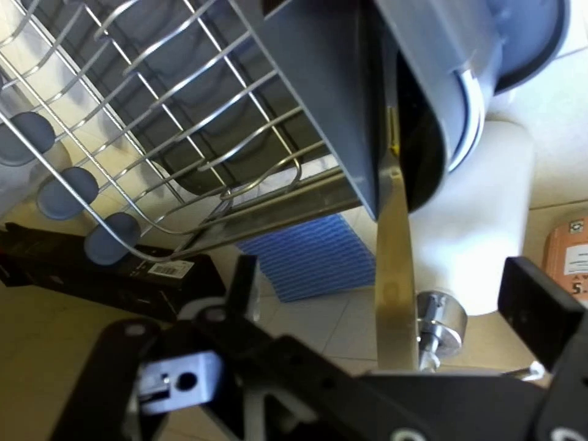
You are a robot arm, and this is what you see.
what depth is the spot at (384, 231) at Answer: Somewhere near 19.0 cm.
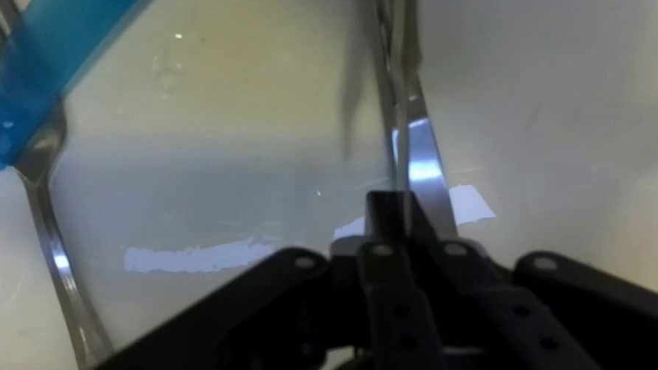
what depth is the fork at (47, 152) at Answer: Somewhere near 18.0 cm.
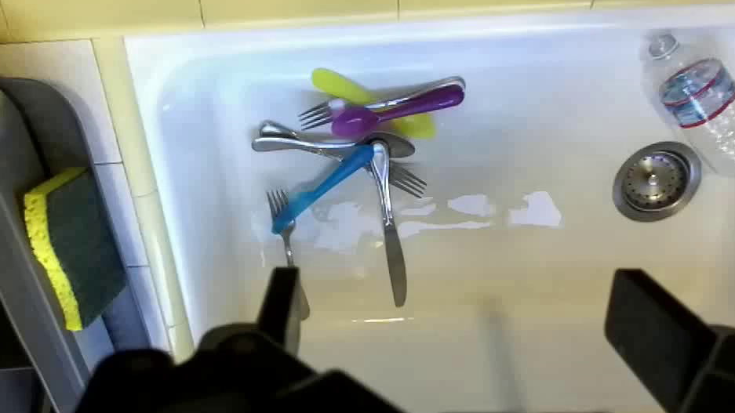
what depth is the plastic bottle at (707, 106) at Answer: Somewhere near 66.2 cm.
